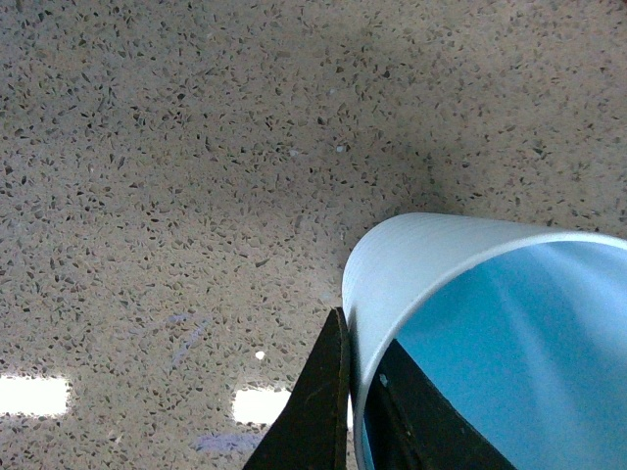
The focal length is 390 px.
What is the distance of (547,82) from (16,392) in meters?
0.250

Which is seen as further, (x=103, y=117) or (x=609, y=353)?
(x=103, y=117)

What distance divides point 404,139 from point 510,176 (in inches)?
1.91

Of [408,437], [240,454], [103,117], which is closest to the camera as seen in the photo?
[408,437]

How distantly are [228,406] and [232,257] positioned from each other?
0.210 feet

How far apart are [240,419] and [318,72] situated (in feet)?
0.478

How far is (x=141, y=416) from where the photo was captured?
161 mm

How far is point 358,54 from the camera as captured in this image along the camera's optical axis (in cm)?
15.2

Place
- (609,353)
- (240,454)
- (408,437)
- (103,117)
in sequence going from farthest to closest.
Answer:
1. (240,454)
2. (103,117)
3. (609,353)
4. (408,437)

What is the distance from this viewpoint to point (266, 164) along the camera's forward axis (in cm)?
15.4

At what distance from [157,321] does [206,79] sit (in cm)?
9.7

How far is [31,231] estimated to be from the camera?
0.148m

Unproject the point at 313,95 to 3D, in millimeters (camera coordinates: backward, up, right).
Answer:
(-152, 57, 0)

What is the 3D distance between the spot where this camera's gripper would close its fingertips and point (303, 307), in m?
0.062

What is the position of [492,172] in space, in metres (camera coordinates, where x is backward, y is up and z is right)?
(-0.162, 0.028, 0.075)

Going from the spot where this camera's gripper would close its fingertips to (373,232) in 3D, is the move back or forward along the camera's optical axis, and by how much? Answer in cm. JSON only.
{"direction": "forward", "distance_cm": 5.0}

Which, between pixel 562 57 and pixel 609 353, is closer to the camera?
pixel 609 353

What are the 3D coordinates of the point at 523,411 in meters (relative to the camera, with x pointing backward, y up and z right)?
(-0.116, -0.051, 0.063)

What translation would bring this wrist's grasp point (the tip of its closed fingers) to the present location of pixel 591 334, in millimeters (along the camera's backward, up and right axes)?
(-3, -4, 67)

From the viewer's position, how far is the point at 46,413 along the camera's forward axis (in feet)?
0.516

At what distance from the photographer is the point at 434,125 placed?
0.517ft

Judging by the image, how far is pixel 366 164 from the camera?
0.157m

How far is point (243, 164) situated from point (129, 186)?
0.044 metres

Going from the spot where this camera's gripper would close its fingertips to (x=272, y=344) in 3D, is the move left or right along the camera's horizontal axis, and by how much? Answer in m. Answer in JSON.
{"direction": "left", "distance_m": 0.026}

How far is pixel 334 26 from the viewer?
150 mm

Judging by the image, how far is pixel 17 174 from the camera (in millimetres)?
145
